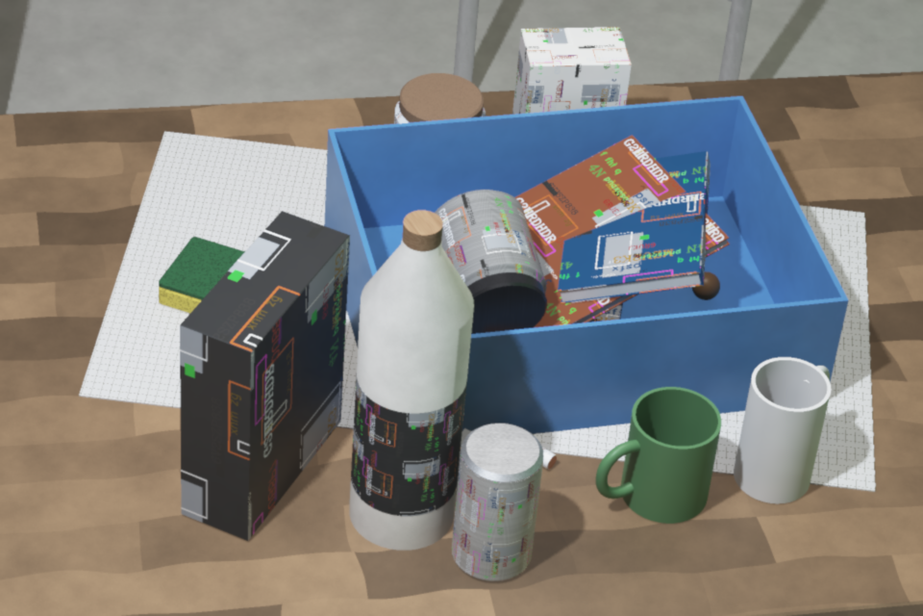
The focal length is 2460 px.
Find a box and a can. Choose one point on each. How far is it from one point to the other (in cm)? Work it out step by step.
Box: pixel (262, 373), depth ≈ 191.9 cm
Can: pixel (496, 501), depth ≈ 193.9 cm
Difference across the image ≈ 20.9 cm
Depth difference = 193.9 − 191.9 = 2.0 cm
Straight-line distance = √(difference across the image² + depth difference²) = √(20.9² + 2.0²) = 21.0 cm
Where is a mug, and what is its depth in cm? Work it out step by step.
Position in the image: (665, 455)
Opposite edges: (637, 513), (700, 394)
Apparent size = √((700 − 637)² + (513 − 394)²) = 135 px
Actual size ≈ 11.3 cm
Depth = focal length × actual size / apparent size = 2460 × 11.3 / 135 = 205.9 cm
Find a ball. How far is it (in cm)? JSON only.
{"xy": [709, 287], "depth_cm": 226.7}
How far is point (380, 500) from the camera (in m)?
1.992
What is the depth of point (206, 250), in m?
2.252
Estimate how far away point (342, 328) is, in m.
2.055
